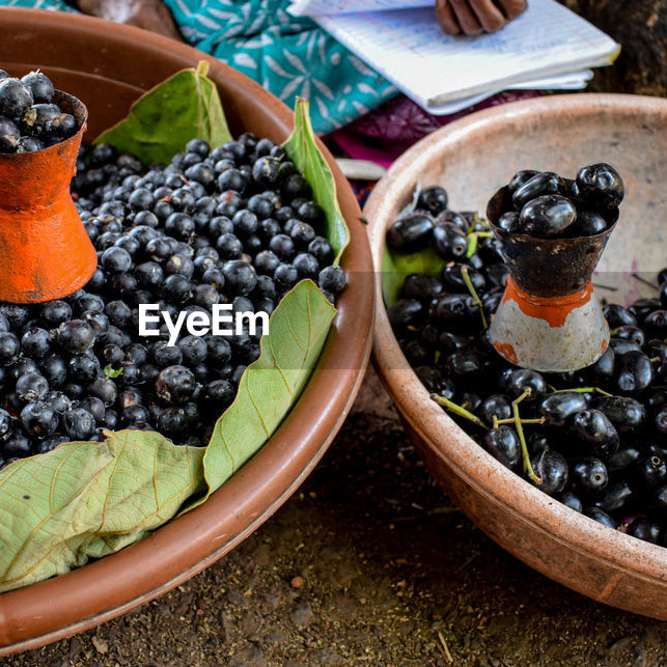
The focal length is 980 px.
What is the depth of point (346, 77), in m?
0.83
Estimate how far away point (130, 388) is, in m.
0.50
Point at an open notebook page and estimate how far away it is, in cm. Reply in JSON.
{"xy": [427, 44], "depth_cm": 77.8}
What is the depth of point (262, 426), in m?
0.49
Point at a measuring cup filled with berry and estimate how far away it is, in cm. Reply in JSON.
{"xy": [20, 186], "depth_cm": 47.1}
